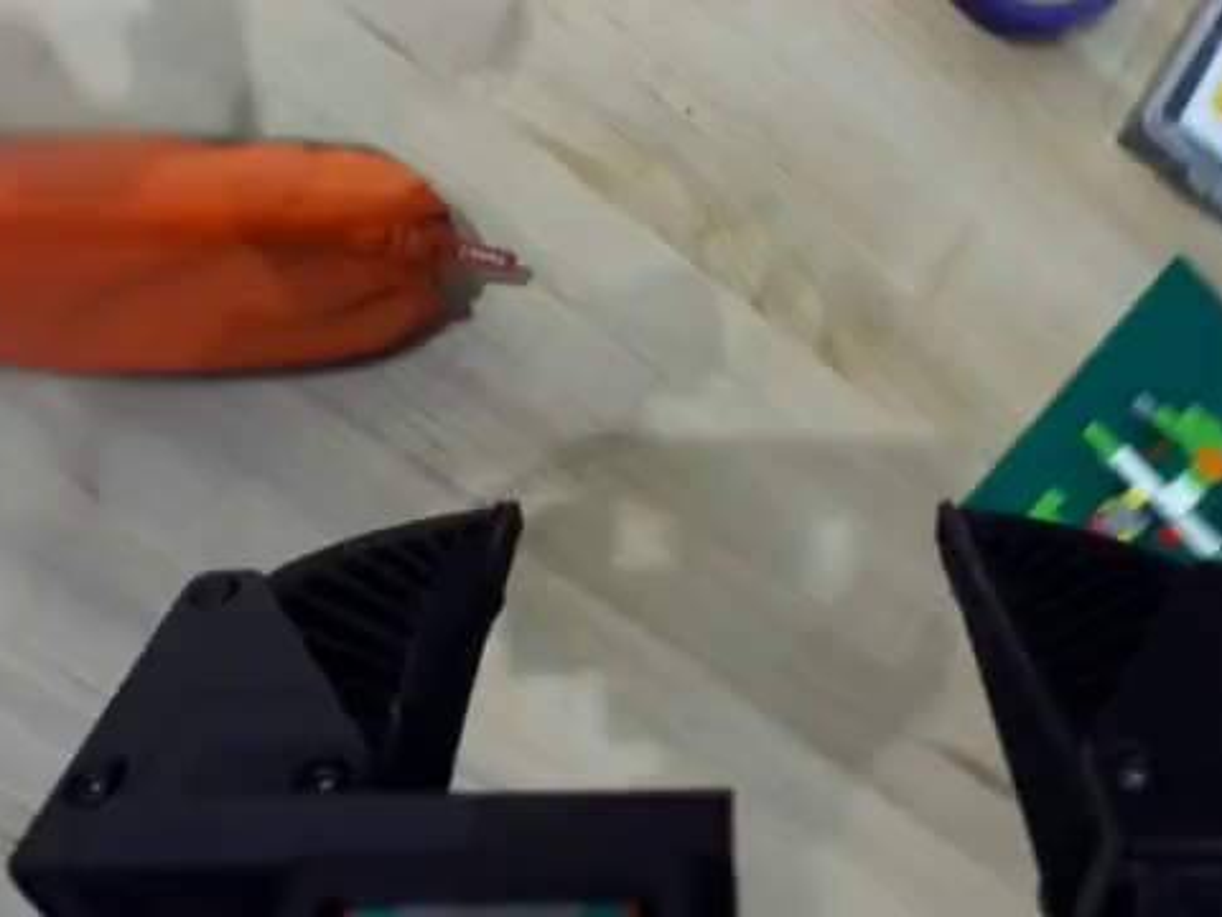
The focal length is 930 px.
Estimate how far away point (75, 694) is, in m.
0.359
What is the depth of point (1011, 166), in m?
0.418
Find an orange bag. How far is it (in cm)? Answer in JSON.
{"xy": [126, 253], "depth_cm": 28.4}
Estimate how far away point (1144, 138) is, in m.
0.409
